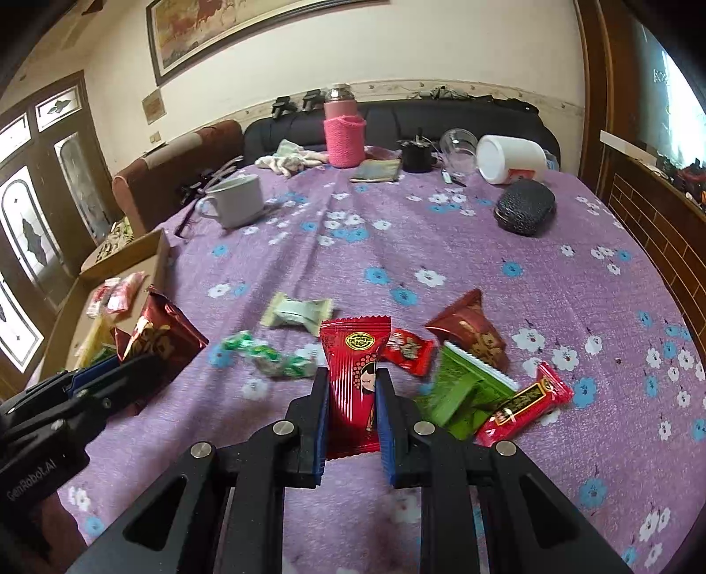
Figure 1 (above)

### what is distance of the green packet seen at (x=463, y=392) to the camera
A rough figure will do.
around 5 inches

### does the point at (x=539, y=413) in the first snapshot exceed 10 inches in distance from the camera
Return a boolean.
false

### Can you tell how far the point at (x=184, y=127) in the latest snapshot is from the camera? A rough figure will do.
around 63 inches

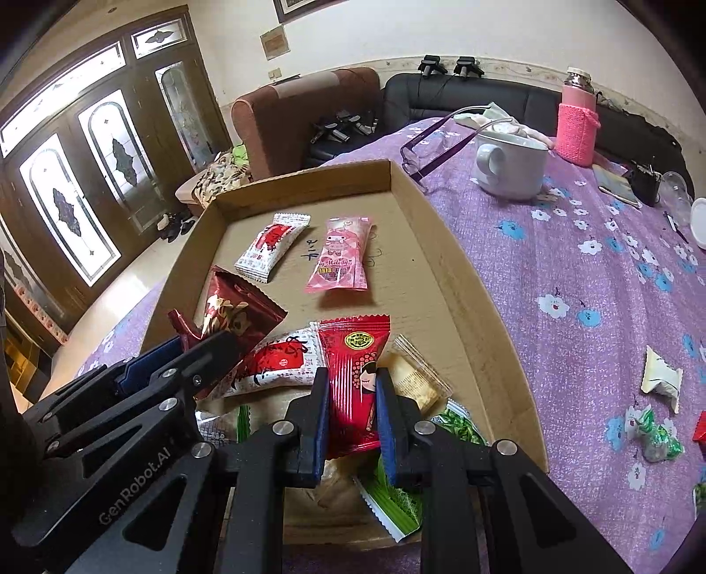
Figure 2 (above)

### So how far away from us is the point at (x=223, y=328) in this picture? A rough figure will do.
around 5 inches

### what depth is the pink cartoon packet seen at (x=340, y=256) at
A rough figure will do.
around 7 inches

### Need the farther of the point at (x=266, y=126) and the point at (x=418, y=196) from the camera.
the point at (x=266, y=126)

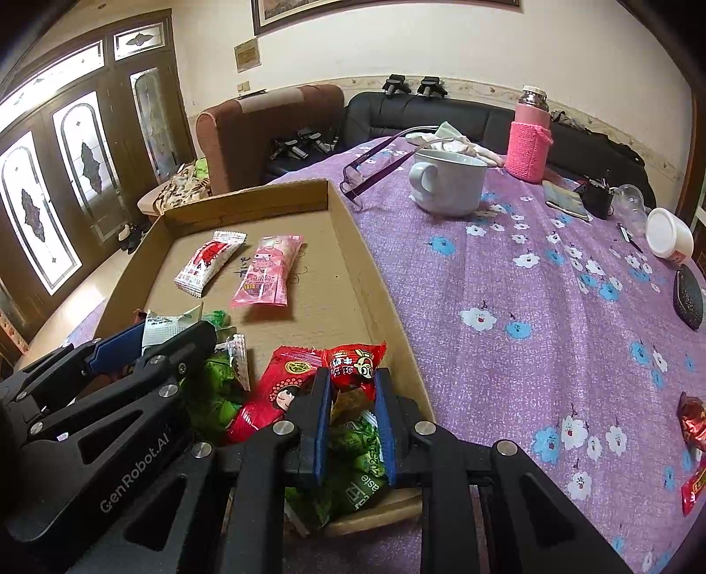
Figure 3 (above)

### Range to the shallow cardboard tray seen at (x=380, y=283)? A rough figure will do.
around 6 inches

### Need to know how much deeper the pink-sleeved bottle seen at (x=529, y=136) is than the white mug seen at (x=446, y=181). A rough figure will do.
around 3 inches

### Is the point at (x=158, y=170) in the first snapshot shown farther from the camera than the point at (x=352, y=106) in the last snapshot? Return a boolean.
false

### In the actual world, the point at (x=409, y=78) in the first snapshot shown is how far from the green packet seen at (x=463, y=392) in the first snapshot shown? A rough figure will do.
around 67 inches

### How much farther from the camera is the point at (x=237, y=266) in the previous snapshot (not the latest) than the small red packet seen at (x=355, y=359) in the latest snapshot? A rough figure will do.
4 inches

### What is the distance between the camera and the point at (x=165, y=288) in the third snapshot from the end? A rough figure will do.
around 12 inches

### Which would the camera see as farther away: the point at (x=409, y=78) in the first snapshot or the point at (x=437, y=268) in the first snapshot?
the point at (x=409, y=78) in the first snapshot

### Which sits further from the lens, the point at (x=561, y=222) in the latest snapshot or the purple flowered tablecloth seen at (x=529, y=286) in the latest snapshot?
the point at (x=561, y=222) in the latest snapshot

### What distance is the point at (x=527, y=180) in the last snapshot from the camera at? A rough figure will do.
around 15 inches

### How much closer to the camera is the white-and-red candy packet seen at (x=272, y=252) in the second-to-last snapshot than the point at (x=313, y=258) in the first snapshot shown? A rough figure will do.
3 inches

